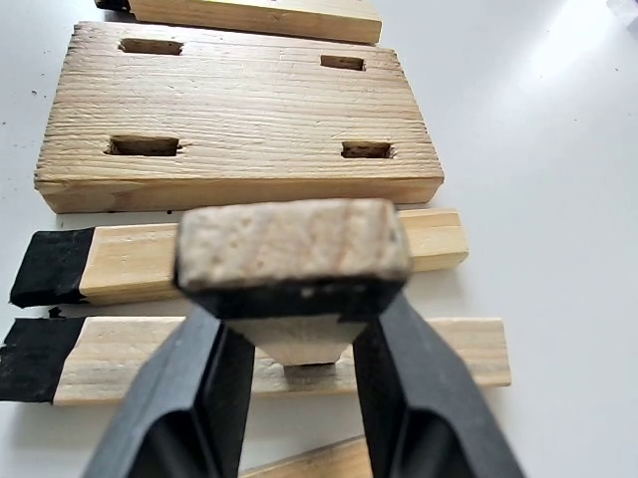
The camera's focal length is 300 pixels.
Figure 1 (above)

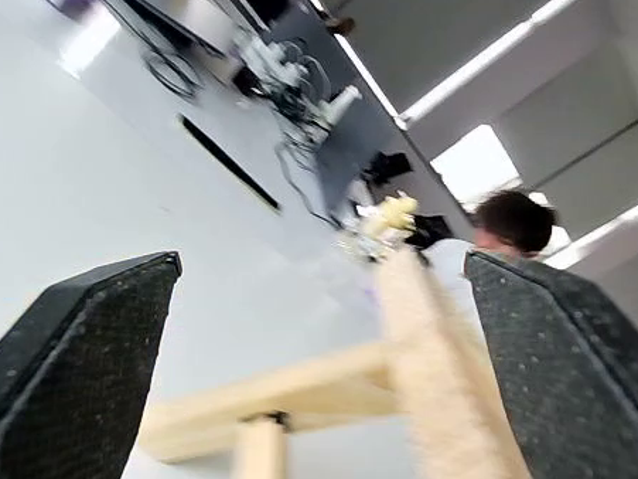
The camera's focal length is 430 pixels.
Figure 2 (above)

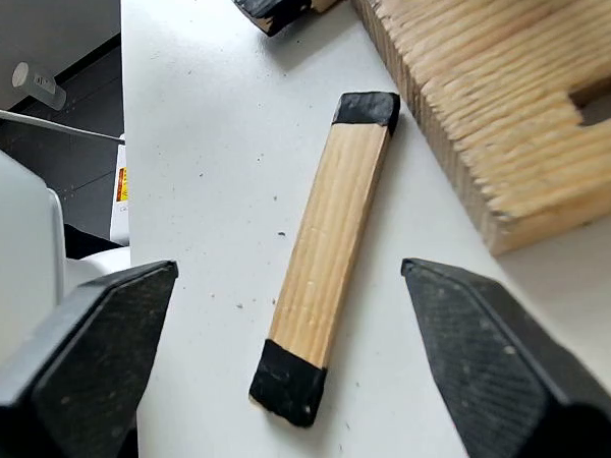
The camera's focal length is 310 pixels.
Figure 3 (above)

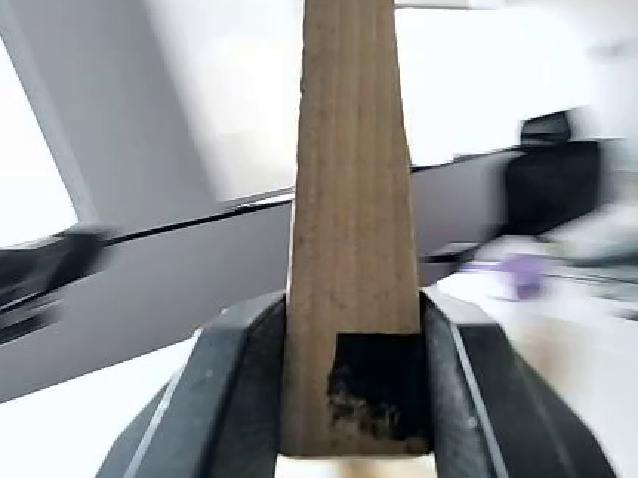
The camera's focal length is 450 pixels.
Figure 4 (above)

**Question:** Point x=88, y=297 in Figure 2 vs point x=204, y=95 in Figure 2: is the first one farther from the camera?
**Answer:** no

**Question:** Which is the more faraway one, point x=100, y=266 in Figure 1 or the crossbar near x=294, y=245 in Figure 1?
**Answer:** point x=100, y=266 in Figure 1

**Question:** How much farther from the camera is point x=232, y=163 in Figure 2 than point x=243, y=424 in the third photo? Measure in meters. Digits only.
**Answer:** 0.555

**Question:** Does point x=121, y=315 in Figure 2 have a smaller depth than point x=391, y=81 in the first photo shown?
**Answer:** yes

